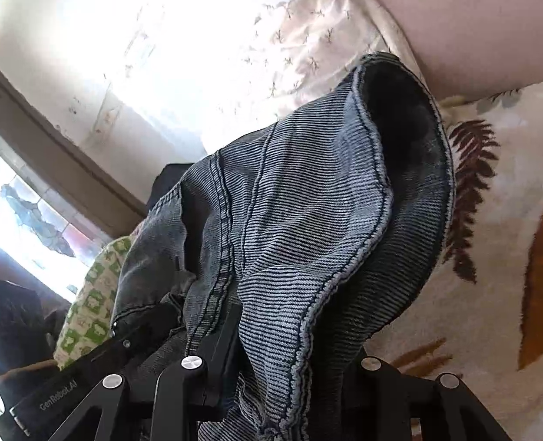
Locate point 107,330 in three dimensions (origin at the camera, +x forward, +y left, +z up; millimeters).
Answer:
(396, 305, -197)

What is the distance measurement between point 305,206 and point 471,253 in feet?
0.541

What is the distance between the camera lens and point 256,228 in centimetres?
10.4

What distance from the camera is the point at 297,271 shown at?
77mm

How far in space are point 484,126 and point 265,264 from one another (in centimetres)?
31.5

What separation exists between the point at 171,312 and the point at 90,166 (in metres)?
1.227

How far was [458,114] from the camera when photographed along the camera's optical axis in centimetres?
27.1

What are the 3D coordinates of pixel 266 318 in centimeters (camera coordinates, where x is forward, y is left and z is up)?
(7.6, 0.2, -2.9)

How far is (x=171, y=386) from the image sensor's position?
63 mm

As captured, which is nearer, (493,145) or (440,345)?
(440,345)

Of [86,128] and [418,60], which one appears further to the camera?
[86,128]

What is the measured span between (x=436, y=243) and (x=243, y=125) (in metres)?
0.370

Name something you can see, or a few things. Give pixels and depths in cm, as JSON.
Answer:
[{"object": "pants", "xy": [322, 223], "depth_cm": 8.3}]

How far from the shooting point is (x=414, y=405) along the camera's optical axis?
0.056 metres

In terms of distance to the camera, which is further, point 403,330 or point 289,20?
point 289,20

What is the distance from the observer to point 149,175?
118.0 centimetres

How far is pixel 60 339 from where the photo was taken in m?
0.334

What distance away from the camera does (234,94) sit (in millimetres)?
415
